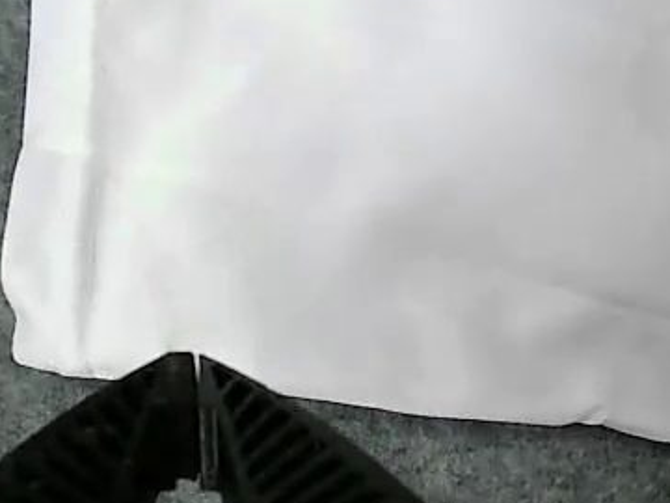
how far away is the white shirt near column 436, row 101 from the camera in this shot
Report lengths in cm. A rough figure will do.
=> 21 centimeters
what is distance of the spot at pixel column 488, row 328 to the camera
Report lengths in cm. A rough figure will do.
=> 21 centimeters
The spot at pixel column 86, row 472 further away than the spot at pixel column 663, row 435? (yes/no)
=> no
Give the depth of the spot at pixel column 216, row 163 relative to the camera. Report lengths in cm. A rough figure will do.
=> 20 centimeters
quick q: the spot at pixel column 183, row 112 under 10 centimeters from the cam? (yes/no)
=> no
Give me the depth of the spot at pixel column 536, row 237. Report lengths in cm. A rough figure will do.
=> 21 centimeters
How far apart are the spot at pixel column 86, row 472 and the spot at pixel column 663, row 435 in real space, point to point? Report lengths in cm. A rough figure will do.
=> 16 centimeters
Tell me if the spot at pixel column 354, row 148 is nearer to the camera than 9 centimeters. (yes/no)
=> no
